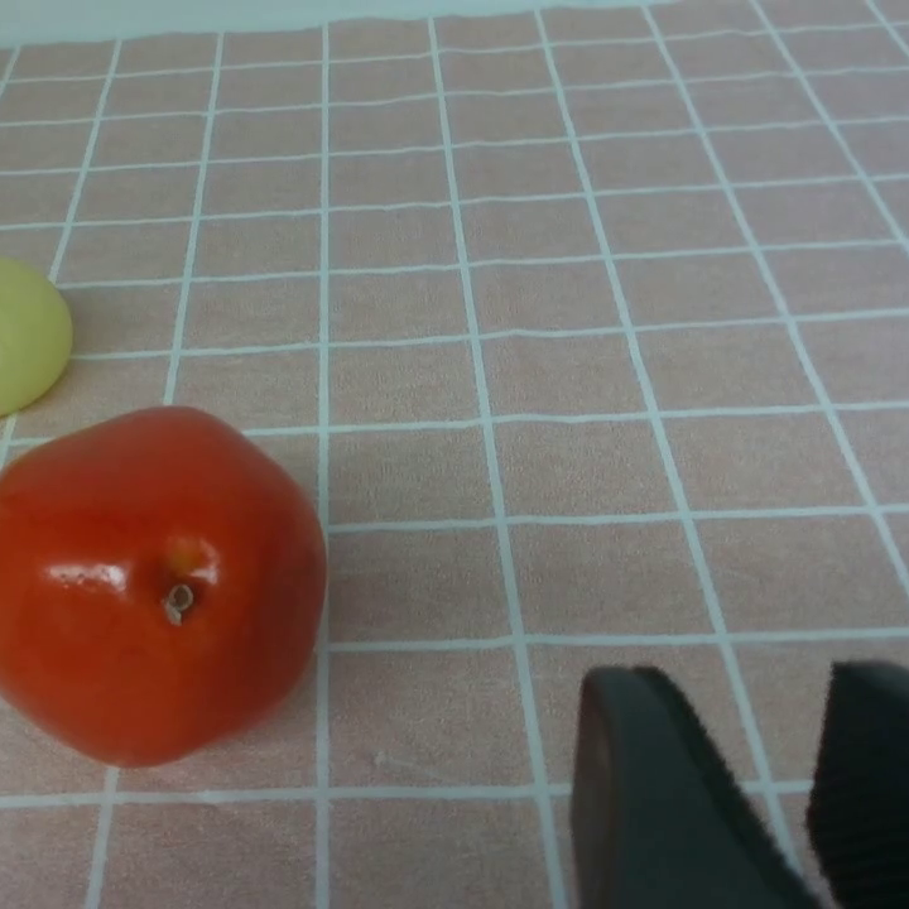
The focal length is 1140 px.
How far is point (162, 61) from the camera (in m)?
0.53
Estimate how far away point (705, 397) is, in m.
0.34
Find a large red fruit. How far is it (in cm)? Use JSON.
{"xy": [147, 540], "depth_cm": 21.9}
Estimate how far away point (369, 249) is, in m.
0.41
